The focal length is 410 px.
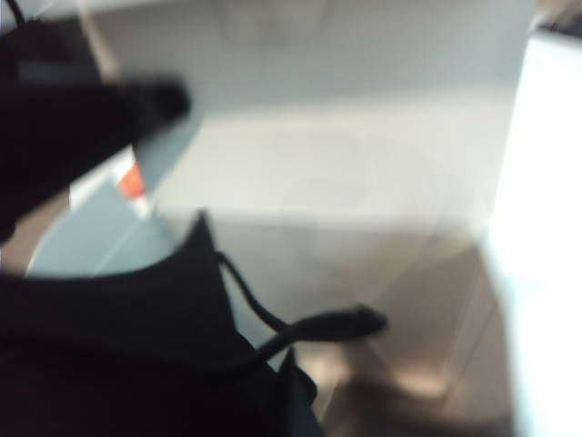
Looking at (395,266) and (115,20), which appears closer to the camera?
(115,20)

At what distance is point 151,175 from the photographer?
15.2 cm

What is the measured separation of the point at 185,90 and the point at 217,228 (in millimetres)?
58

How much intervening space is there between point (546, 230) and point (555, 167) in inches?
2.59

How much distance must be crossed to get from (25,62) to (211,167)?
0.069 m

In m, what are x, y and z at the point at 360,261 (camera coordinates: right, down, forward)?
(0.027, 0.019, 0.174)

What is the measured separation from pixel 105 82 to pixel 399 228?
11.3cm

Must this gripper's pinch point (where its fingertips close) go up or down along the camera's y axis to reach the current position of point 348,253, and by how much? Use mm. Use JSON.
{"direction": "up", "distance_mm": 22}

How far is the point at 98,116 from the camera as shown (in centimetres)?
12.4

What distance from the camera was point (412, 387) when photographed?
0.239 m

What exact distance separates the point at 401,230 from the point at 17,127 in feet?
0.444

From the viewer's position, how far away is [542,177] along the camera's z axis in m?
0.330

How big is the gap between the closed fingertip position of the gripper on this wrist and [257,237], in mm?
76

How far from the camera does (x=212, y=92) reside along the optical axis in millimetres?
122

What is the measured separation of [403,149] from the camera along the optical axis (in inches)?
5.52

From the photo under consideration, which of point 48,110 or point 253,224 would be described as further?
point 253,224

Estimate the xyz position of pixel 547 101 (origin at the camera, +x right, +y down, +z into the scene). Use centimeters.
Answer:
(23.3, -10.7, 38.4)

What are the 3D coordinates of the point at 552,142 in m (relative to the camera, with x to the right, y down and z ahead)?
(0.216, -0.063, 0.350)

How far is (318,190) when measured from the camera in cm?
15.2

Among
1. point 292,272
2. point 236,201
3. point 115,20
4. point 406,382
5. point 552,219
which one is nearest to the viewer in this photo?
point 115,20

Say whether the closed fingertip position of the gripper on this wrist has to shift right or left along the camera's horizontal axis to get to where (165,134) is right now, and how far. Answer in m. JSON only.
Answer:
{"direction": "left", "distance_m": 0.034}

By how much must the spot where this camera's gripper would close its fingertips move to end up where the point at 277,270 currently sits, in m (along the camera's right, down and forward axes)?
(0.001, -0.014, 0.084)

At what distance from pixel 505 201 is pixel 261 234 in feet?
0.797

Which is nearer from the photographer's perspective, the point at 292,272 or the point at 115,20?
the point at 115,20

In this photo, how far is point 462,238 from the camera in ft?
0.539

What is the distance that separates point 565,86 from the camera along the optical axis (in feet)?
1.279

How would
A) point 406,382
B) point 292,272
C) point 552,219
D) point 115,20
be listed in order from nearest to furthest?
point 115,20 → point 292,272 → point 406,382 → point 552,219
